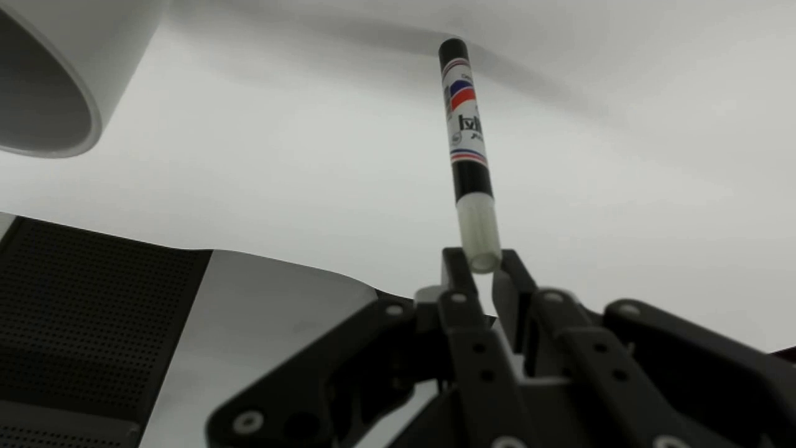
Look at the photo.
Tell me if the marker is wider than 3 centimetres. no
